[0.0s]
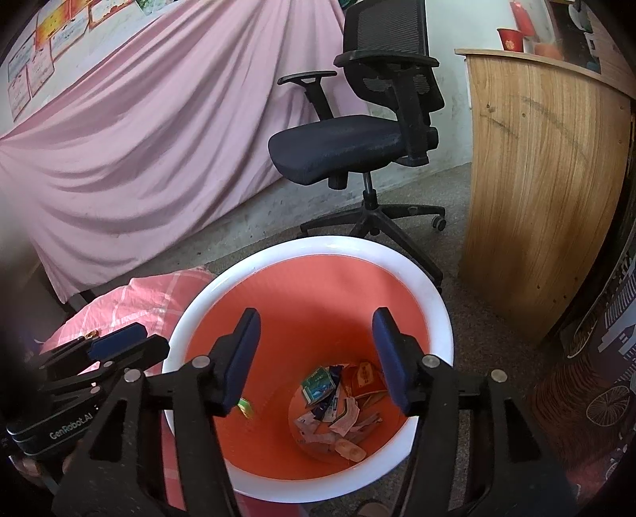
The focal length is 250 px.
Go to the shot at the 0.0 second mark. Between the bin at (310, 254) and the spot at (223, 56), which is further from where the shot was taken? The spot at (223, 56)
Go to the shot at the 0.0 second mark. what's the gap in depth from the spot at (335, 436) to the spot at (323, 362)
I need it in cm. ~10.3 centimetres
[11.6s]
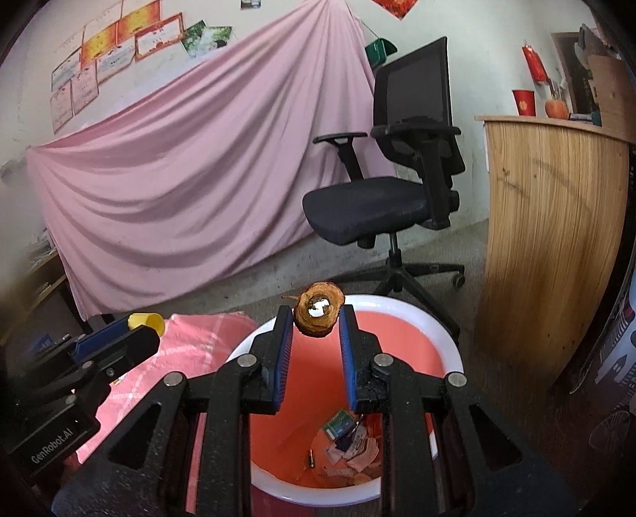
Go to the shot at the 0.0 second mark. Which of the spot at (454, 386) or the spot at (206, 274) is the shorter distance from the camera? The spot at (454, 386)
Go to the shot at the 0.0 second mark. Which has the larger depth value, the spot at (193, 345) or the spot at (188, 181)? The spot at (188, 181)
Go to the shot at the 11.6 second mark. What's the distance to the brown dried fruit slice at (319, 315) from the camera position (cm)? ~11.5 centimetres
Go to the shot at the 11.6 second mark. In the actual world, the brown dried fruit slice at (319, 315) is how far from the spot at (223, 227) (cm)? ~98.4 centimetres
